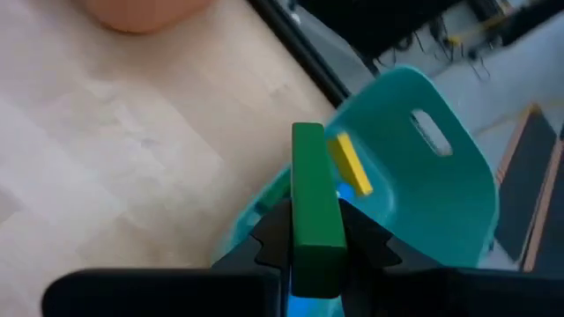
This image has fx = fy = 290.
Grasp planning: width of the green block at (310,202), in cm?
approximately 1.4cm
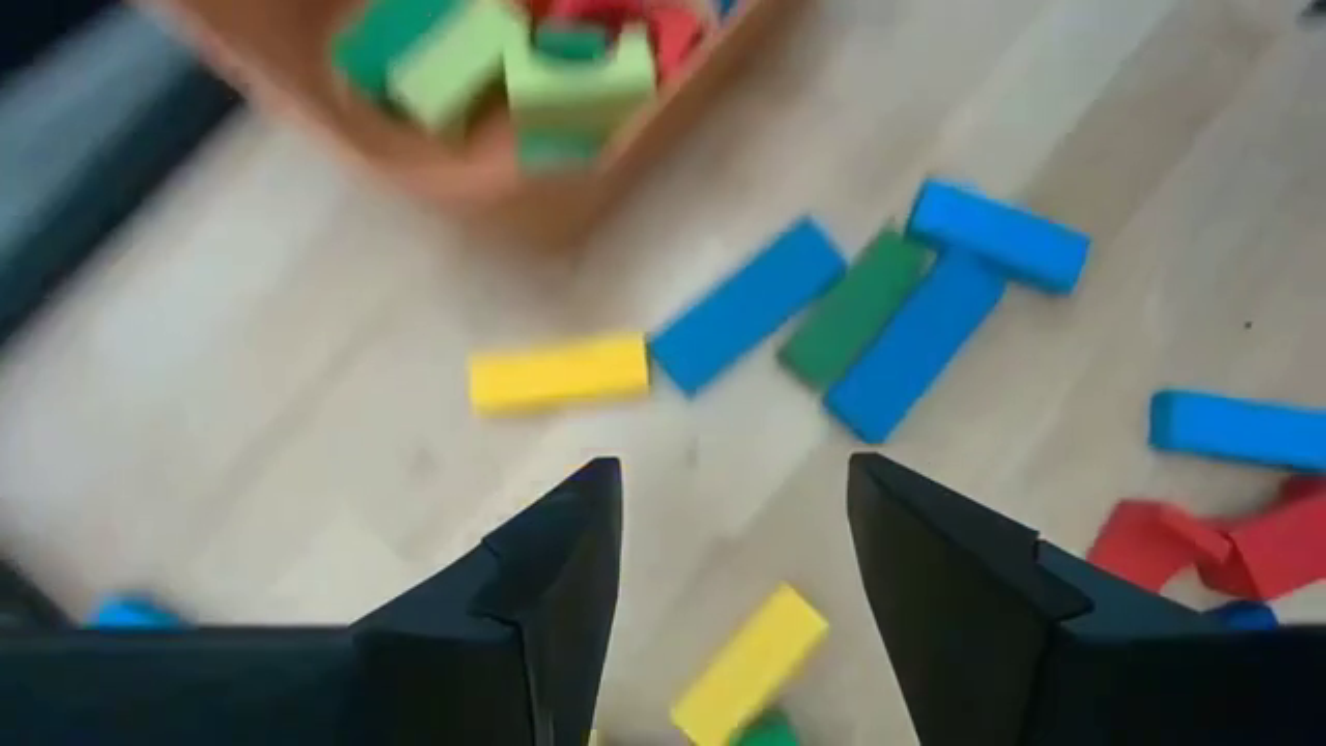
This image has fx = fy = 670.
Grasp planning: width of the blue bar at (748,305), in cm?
approximately 3.0cm
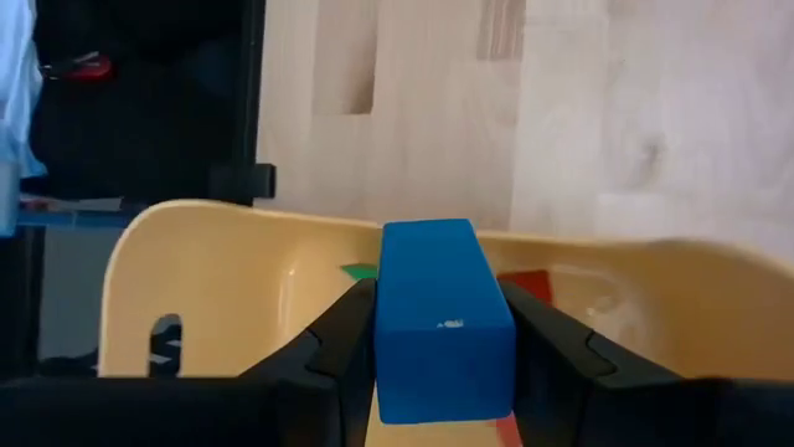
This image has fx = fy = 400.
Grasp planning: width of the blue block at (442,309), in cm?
approximately 2.8cm
